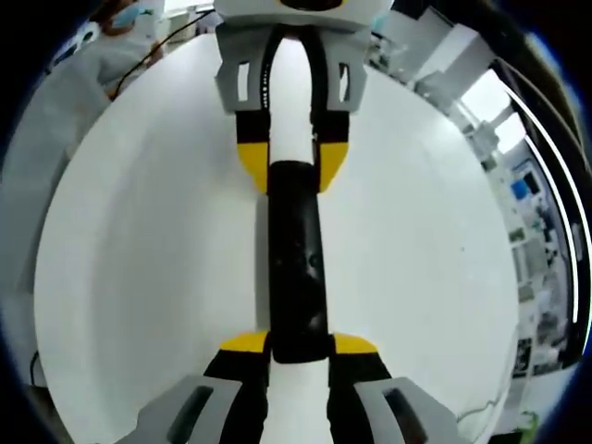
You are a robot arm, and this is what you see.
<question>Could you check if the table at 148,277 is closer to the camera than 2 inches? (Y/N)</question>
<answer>N</answer>
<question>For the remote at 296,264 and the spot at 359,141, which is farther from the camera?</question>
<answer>the spot at 359,141</answer>
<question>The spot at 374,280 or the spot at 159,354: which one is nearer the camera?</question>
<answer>the spot at 159,354</answer>
